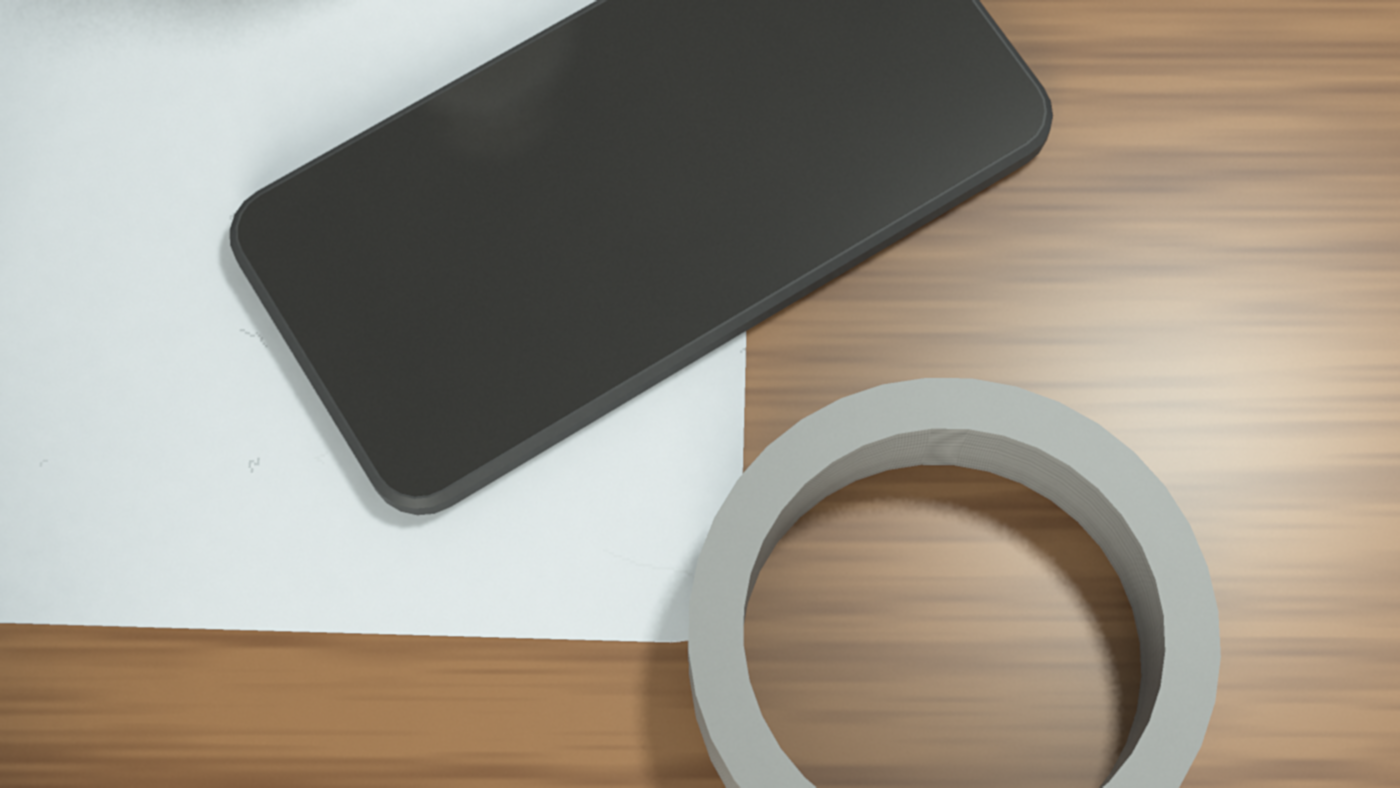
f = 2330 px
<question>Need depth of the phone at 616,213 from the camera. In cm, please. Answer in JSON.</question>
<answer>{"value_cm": 46.0}</answer>
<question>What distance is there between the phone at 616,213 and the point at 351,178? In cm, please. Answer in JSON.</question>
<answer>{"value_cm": 5.3}</answer>
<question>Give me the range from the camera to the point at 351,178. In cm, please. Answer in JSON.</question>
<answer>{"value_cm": 46.3}</answer>
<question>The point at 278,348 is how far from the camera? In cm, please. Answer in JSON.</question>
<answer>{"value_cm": 46.0}</answer>
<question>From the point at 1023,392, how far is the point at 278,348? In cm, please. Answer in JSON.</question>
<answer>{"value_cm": 14.7}</answer>
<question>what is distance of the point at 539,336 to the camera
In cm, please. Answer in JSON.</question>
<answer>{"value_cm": 45.2}</answer>
